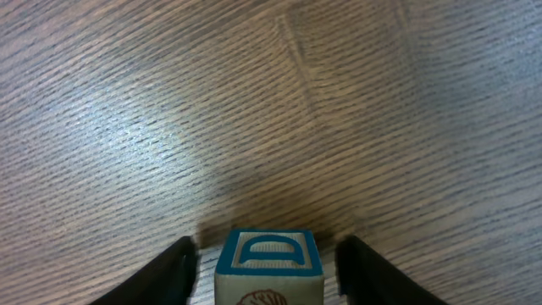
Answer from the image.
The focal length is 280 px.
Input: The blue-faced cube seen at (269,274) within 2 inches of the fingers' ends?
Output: Yes
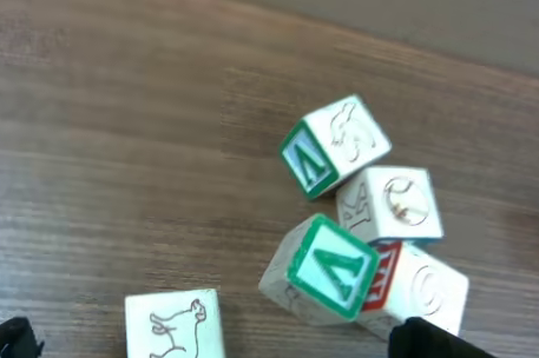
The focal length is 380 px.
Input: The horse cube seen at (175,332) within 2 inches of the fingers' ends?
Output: Yes
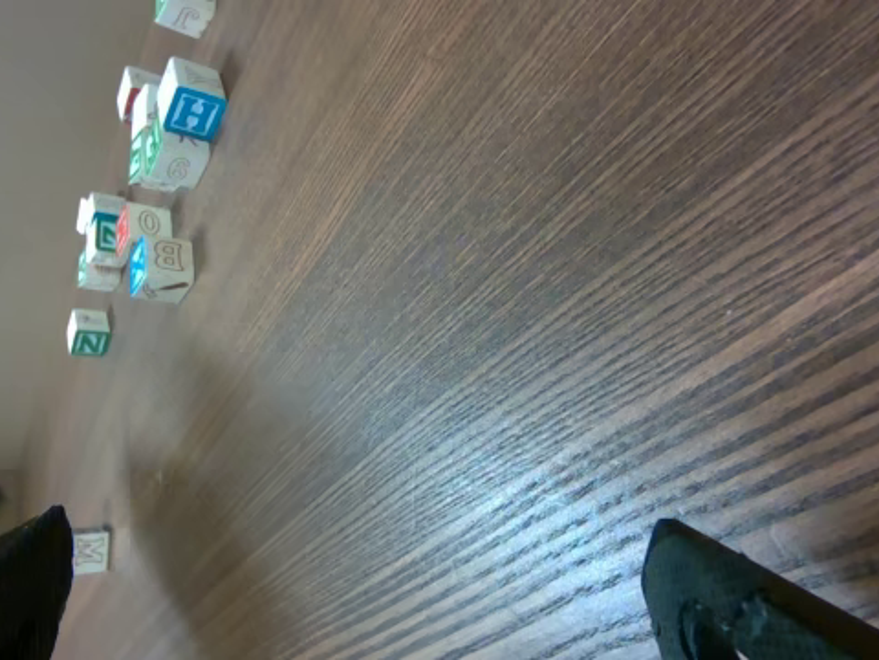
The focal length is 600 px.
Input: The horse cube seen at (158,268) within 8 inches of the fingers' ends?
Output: No
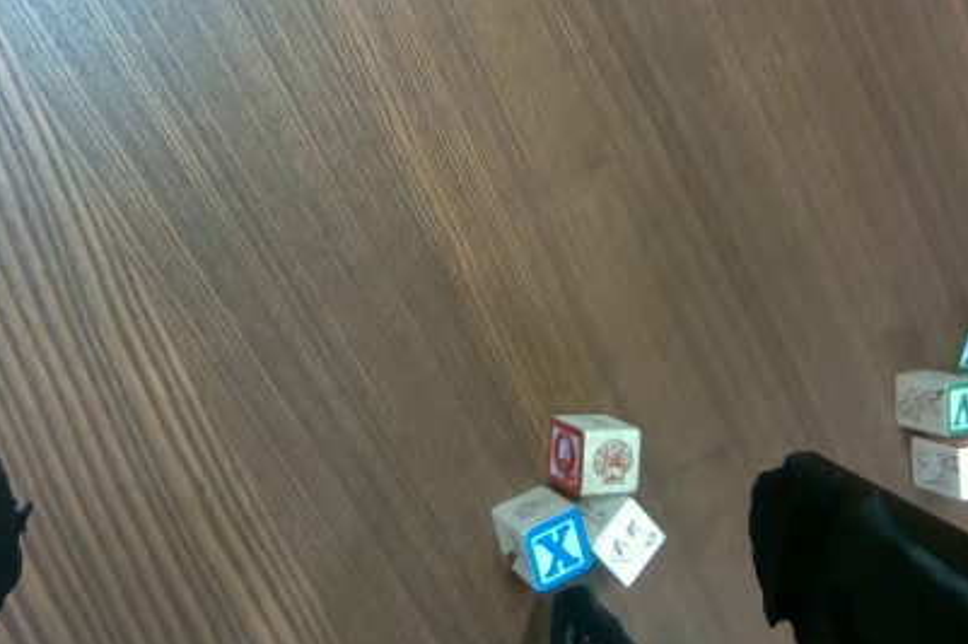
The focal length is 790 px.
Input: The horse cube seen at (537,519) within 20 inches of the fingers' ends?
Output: Yes
